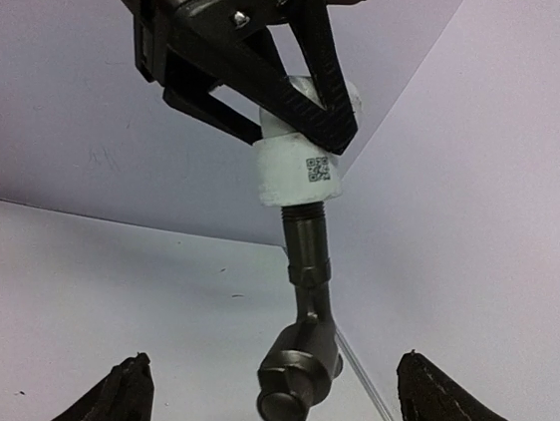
Operator: When you look at this picture and think about how far things are from the camera, which would you say is nearer, the fitting at <296, 175> or the spot at pixel <411, 266>?
Robot: The fitting at <296, 175>.
Operator: Which is closer to the camera if you compare the spot at pixel <339, 58> and the spot at pixel <242, 392>?
Robot: The spot at pixel <242, 392>.
Operator: Verify: the spot at pixel <520, 0> has smaller depth from the camera than the spot at pixel <550, 347>.
Robot: No.
Operator: What depth would a depth sensor at the camera report for the spot at pixel <547, 100>, in cm?
Robot: 43.9 cm.
